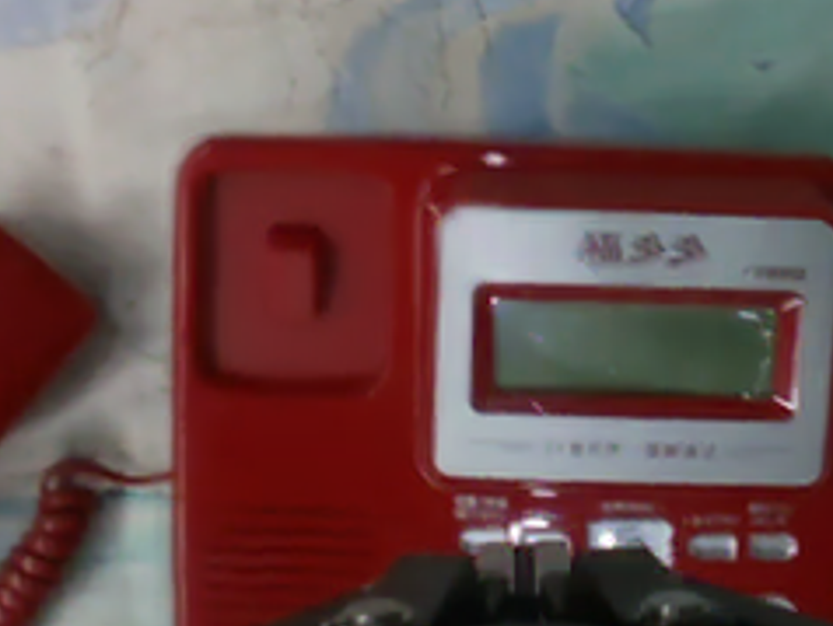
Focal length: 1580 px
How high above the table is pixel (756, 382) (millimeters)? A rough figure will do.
53 millimetres.
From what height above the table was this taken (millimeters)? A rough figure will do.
410 millimetres.
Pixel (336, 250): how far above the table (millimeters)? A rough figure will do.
44 millimetres.
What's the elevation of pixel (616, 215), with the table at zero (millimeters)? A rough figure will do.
64 millimetres.
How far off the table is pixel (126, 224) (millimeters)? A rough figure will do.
0 millimetres.
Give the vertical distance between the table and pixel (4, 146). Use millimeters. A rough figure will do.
0 millimetres.
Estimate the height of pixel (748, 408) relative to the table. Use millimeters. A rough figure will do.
53 millimetres.
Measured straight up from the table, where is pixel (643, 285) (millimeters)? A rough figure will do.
60 millimetres.
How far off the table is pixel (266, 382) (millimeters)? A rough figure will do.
41 millimetres.
